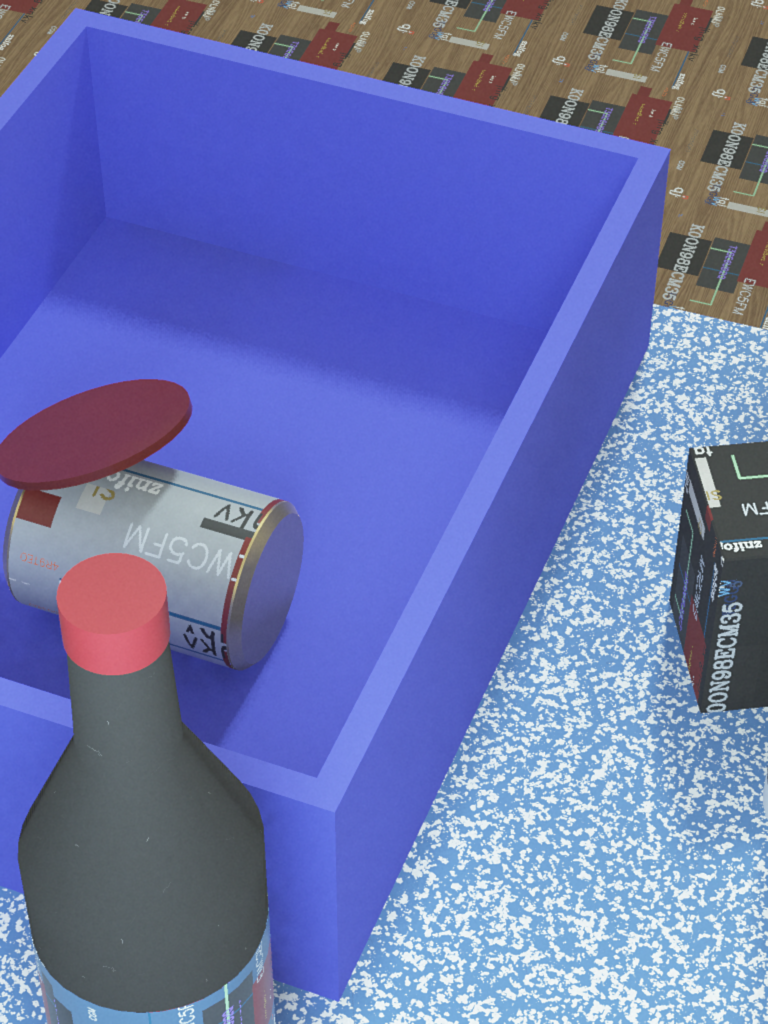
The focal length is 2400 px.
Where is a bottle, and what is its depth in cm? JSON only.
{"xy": [141, 832], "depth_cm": 69.8}
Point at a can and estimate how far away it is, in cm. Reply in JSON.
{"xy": [186, 535], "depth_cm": 98.3}
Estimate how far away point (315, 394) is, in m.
1.15
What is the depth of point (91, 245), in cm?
122.1
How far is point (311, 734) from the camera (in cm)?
100.2
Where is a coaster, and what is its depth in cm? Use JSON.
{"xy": [94, 434], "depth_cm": 100.4}
